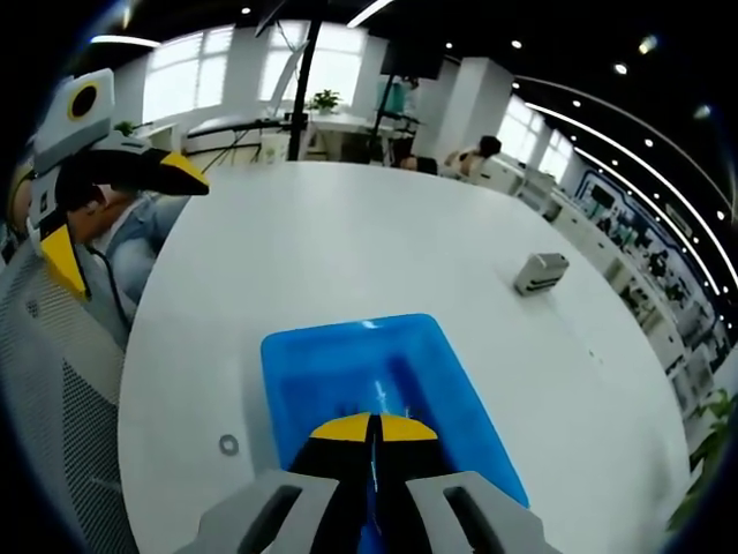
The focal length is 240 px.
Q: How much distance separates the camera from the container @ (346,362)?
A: 17.8 centimetres
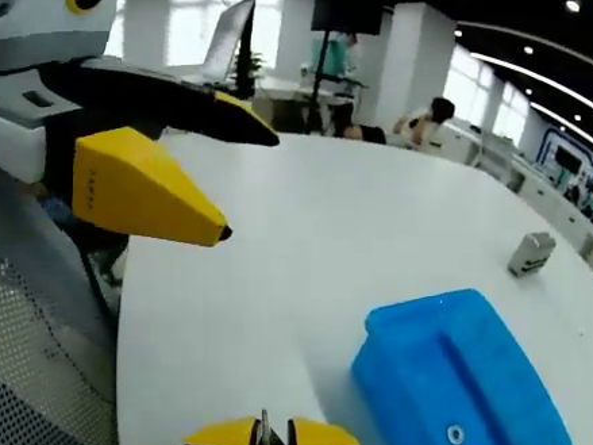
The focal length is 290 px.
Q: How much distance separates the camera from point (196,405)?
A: 13.5 centimetres
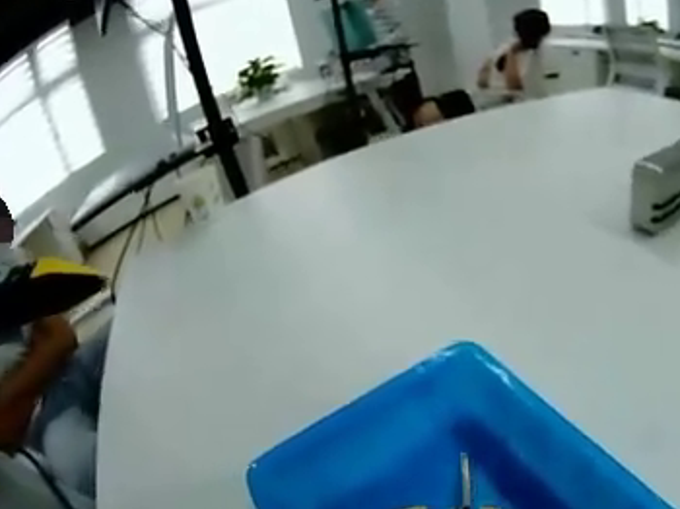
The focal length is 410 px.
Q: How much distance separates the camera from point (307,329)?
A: 31.8 centimetres
